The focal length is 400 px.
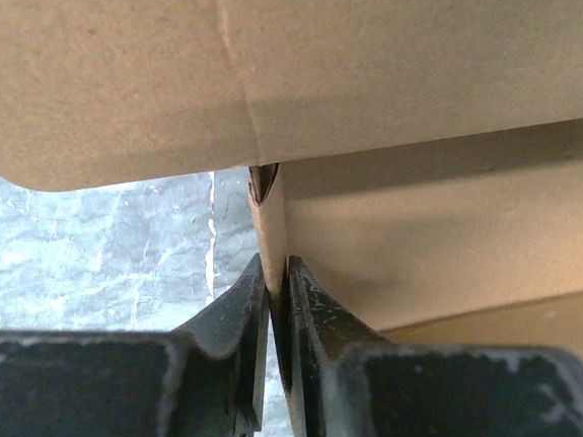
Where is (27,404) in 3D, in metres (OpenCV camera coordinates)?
(-0.020, 0.014, 0.030)

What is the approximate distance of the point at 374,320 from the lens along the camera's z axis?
0.593 ft

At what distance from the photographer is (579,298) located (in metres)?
0.185

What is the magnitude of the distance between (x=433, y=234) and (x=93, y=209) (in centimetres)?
14.4

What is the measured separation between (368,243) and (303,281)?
0.179 ft

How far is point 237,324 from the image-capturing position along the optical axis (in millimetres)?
81

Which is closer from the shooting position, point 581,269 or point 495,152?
point 495,152

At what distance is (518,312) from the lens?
184 millimetres

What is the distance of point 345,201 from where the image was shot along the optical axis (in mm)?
158

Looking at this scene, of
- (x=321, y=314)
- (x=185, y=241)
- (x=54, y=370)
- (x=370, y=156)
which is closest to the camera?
(x=54, y=370)

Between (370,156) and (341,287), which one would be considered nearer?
(370,156)

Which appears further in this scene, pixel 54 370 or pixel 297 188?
pixel 297 188

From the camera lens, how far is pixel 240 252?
176 mm

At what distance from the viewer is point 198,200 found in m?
0.169

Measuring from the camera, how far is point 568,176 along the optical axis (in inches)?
6.50

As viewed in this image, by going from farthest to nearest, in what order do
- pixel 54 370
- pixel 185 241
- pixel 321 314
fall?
pixel 185 241 > pixel 321 314 > pixel 54 370

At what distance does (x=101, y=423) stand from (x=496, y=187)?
16.8 cm

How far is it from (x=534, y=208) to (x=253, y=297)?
0.132m

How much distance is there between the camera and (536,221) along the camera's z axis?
0.559ft

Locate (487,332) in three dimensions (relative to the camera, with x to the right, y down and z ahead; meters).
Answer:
(0.088, 0.051, 0.180)

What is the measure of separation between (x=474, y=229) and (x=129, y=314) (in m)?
0.155

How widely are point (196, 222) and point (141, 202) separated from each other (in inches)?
0.96

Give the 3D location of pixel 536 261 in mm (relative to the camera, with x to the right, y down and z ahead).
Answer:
(109, 19, 177)
